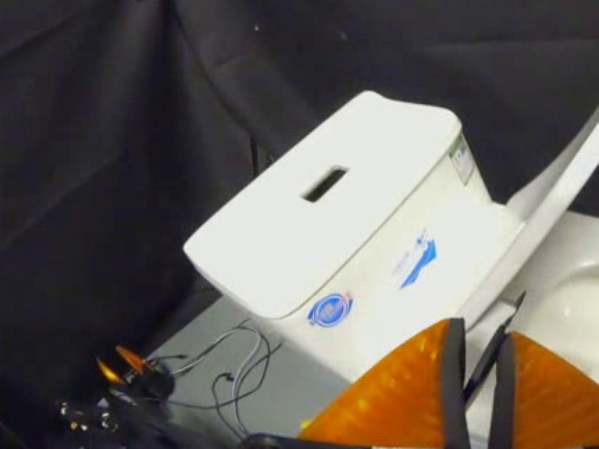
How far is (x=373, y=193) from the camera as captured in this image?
488 mm

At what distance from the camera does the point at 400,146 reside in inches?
21.15

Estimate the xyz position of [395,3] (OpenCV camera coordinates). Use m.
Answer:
(0.143, -0.438, 0.696)

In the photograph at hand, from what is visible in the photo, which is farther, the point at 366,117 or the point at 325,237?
the point at 366,117

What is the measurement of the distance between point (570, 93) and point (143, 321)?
1.290 meters

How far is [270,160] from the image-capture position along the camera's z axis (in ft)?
4.430

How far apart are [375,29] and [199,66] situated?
0.553 metres

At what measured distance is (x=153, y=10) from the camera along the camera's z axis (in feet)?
3.215

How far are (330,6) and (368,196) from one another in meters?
0.547

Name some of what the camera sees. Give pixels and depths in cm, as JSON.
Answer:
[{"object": "tank", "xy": [338, 214], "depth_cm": 48.5}]

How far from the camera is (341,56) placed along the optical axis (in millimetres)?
894

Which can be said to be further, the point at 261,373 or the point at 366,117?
the point at 261,373

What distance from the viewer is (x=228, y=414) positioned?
113.5 centimetres

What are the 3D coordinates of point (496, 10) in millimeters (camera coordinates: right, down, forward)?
(283, -377, 576)

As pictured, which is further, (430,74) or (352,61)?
(352,61)

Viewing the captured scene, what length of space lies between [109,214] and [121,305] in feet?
0.991

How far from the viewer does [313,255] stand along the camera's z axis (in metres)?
0.458

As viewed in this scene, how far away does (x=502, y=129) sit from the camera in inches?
30.28
